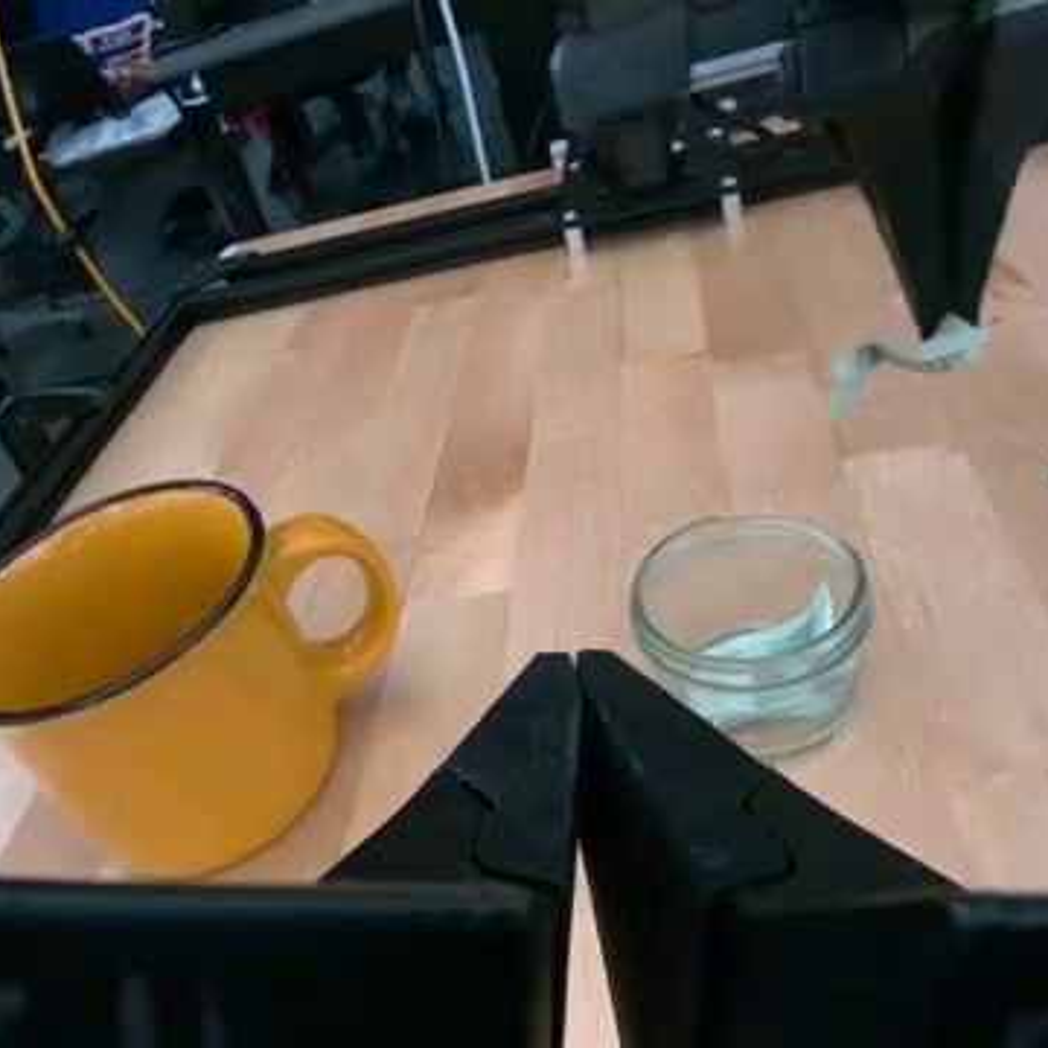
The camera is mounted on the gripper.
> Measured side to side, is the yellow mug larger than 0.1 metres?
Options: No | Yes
Yes
